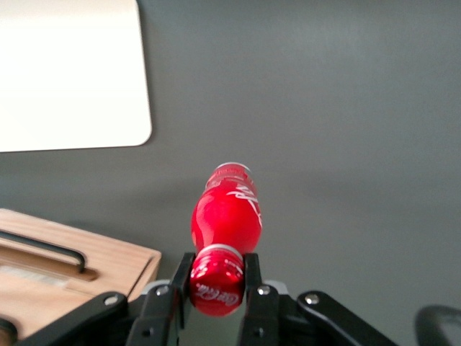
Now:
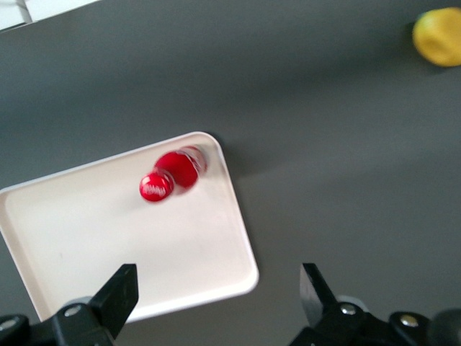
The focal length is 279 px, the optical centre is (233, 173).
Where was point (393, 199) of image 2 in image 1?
[277, 93]
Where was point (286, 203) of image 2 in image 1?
[186, 74]
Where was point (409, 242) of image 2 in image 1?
[283, 135]
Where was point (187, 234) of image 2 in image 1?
[95, 82]
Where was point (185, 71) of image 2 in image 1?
out of view
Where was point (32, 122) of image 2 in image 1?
out of view
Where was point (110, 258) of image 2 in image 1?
[21, 88]
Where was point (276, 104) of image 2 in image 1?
out of view
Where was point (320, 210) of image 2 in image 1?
[214, 88]
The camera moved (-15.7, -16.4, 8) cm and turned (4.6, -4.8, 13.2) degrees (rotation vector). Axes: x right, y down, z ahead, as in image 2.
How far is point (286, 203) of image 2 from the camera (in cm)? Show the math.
Same point in image 1: (186, 74)
Lens distortion: small
With the camera's turn undone = (186, 74) rotated by (-4.6, 4.8, -13.2) degrees = (192, 110)
Shift in x = 192 - 286 = -94 px
Pixels from centre = 192 - 233 = -41 px
Depth = (focal length * move right - pixels from centre * move ahead) / shift = (279 * (-15.7) - (-41) * 8) / (-94) = (-4380.3 - (-328)) / (-94) = -4052.3 / (-94) = 43.1 cm
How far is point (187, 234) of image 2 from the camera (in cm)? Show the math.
Same point in image 1: (95, 82)
Lens distortion: small
With the camera's turn undone = (95, 82) rotated by (-4.6, 4.8, -13.2) degrees = (112, 138)
Shift in y = 138 - 234 = -96 px
Pixels from centre = 138 - 173 = -35 px
Depth = (focal length * move down - pixels from centre * move ahead) / shift = (279 * (-16.4) - (-35) * 8) / (-96) = (-4575.6 - (-280)) / (-96) = -4295.6 / (-96) = 44.7 cm
